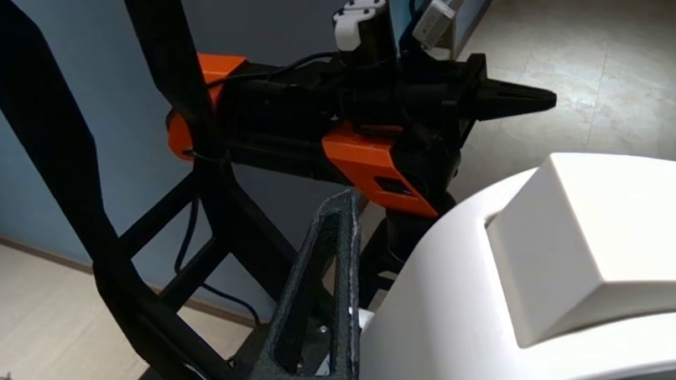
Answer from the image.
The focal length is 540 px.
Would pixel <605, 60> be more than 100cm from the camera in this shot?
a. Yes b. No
a
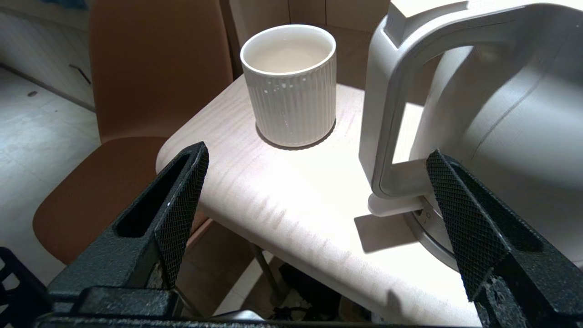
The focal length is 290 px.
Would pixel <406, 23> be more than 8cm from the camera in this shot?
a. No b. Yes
b
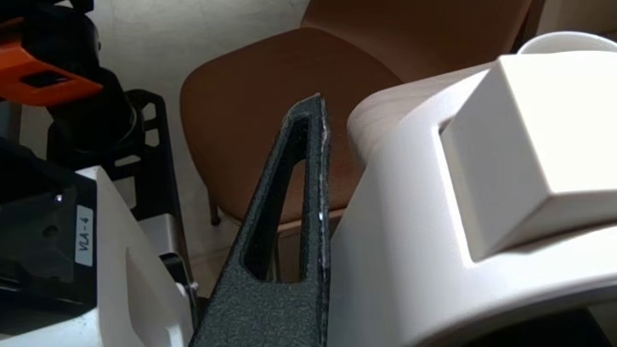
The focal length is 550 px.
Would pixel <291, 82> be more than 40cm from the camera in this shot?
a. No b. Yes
b
